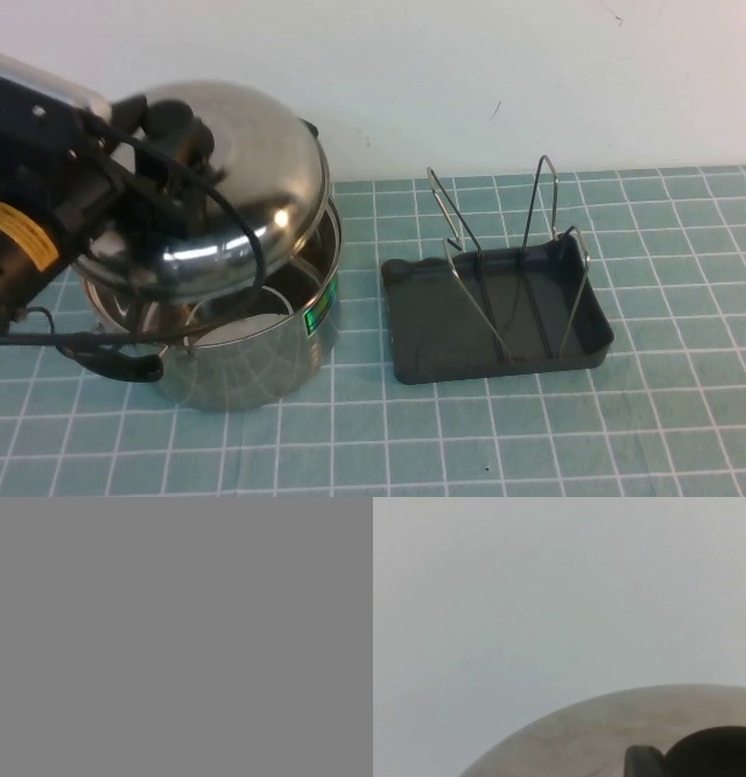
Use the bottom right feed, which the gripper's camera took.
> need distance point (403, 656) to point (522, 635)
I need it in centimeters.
approximately 8.3 cm
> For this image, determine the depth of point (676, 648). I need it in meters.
approximately 0.436 m
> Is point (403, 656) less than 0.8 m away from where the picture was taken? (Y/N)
Y
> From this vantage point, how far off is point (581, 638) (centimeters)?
approximately 40.1 cm
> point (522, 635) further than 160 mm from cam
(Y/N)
Y
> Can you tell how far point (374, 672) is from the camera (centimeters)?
approximately 35.8 cm
